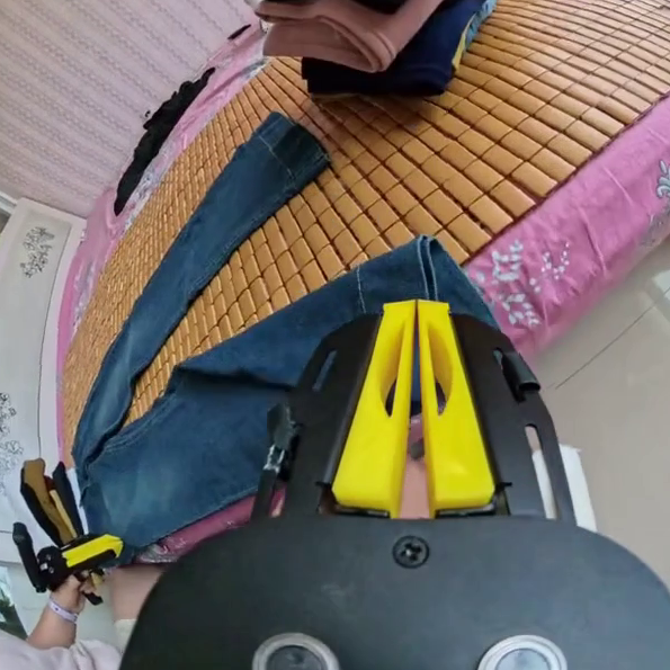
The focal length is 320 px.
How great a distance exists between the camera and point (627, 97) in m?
0.142

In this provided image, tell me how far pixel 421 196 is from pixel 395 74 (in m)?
0.142

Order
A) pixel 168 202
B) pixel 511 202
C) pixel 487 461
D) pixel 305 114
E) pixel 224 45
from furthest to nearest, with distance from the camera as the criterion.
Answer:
pixel 224 45
pixel 168 202
pixel 305 114
pixel 511 202
pixel 487 461

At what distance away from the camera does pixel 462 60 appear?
261mm

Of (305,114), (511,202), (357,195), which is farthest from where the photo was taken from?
(305,114)

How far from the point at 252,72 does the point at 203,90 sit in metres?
0.400

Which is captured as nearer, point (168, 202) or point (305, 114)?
point (305, 114)

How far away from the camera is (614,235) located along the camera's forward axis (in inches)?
6.78

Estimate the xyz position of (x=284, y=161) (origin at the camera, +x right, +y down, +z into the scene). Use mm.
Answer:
(-78, -228, 389)

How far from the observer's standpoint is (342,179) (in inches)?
12.57

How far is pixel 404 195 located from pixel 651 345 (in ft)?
2.022

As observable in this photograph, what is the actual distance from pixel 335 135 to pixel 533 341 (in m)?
0.331

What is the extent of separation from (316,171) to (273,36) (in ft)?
0.662

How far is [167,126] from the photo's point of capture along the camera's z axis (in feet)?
3.131

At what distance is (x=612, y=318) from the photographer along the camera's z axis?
0.487 m

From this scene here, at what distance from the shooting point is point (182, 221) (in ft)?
1.864

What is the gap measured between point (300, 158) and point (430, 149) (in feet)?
0.593

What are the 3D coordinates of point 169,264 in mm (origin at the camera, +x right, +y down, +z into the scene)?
(-306, -119, 540)

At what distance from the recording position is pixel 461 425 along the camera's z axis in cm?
6.9

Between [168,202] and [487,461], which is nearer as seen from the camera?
[487,461]

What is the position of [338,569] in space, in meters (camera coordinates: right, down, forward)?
(-0.002, 0.040, 0.046)

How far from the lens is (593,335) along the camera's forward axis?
507mm

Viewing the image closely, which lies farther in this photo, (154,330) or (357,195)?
(154,330)
